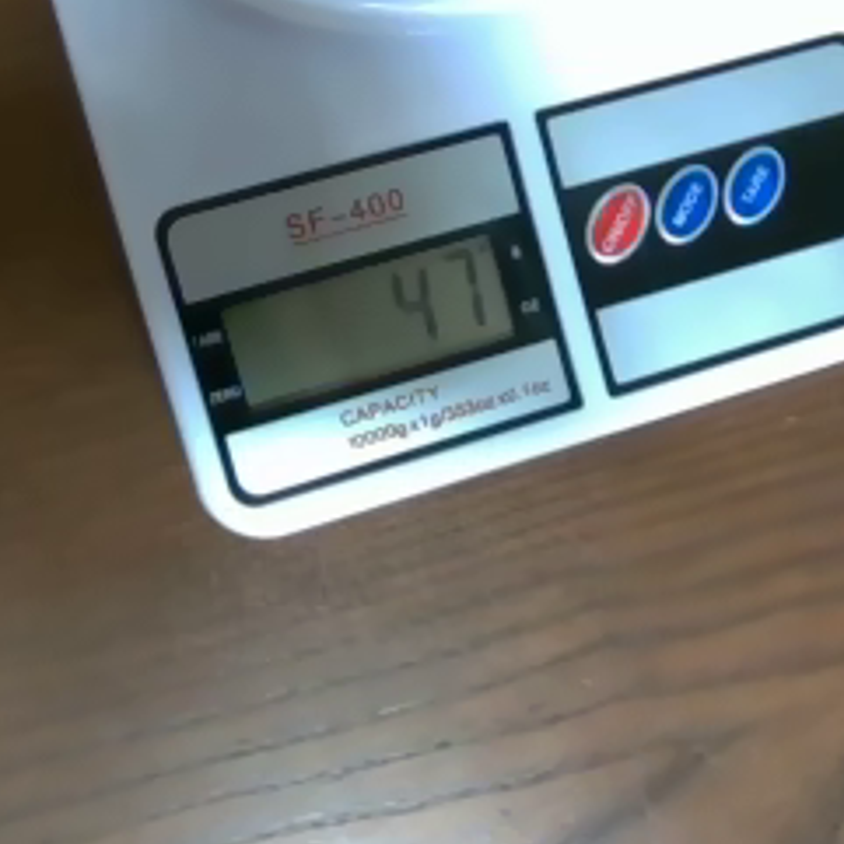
i want the scale near (506, 152) where the display near (414, 309) is. how far left/right, up/down and forward/back in camera terms? Report lengths in m.
Answer:
0.017 to the left, 0.029 down and 0.001 back
Is the display narrow enough to fit in the gripper, which opens to 0.04m?
Answer:
Yes.
